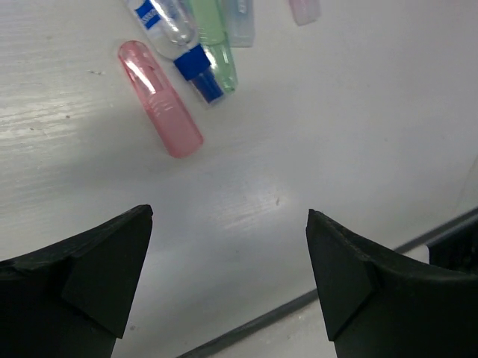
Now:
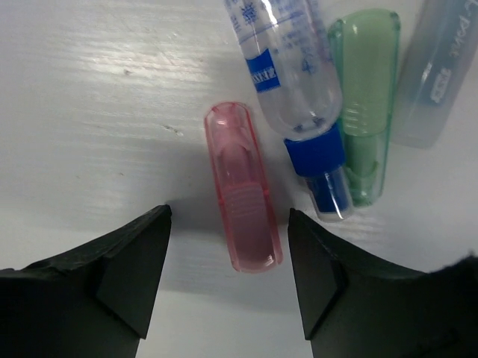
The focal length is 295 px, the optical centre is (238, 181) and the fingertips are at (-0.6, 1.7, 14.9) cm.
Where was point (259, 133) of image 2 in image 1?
[156, 60]
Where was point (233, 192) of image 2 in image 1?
[154, 98]
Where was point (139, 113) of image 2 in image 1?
[68, 66]
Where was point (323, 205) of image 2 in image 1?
[208, 97]
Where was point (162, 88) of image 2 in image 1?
[79, 43]
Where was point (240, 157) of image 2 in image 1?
[150, 74]
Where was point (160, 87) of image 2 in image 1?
[78, 43]
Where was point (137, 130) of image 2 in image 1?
[71, 77]
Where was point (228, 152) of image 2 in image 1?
[141, 72]
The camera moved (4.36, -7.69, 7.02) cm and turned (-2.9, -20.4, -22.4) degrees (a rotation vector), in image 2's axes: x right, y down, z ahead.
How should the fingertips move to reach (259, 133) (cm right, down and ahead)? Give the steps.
Same point in image 1: (156, 60)
Lens distortion: small
Without the rotation = (156, 60) rotated by (2.9, 20.4, 22.4) degrees = (316, 41)
Disparity in y = 41 - 133 = -92 px
Pixels from centre = 41 - 181 = -140 px
Depth = (focal length · move down - pixels from centre · move ahead) / disparity = (295 · (-7.69) - (-140) · 7.02) / (-92) = (-2268.55 - (-982.8)) / (-92) = -1285.75 / (-92) = 14.0 cm
Right of the camera = (x - centre x) · depth / focal length = (259 - 238) · 14.0 / 295 = 1.0 cm
Down from the camera = (y - centre y) · depth / focal length = (133 - 181) · 14.0 / 295 = -2.3 cm
From the fingertips = (right, down, depth) - fingertips = (1.0, -2.3, 14.0) - (-0.6, 1.7, 14.9) = (1.6, -4.0, -0.9) cm
Between the fingers? no
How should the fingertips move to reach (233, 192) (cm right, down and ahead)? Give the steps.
Same point in image 1: (154, 98)
Lens distortion: small
Without the rotation = (154, 98) rotated by (2.9, 20.4, 22.4) degrees = (299, 78)
Disparity in y = 78 - 192 = -114 px
Pixels from centre = 78 - 181 = -103 px
Depth = (focal length · move down - pixels from centre · move ahead) / disparity = (295 · (-7.69) - (-103) · 7.02) / (-114) = (-2268.55 - (-723.06)) / (-114) = -1545.49 / (-114) = 13.6 cm
Right of the camera = (x - centre x) · depth / focal length = (233 - 238) · 13.6 / 295 = -0.2 cm
Down from the camera = (y - centre y) · depth / focal length = (192 - 181) · 13.6 / 295 = 0.5 cm
From the fingertips = (right, down, depth) - fingertips = (-0.2, 0.5, 13.6) - (-0.6, 1.7, 14.9) = (0.4, -1.2, -1.3) cm
Between the fingers? maybe
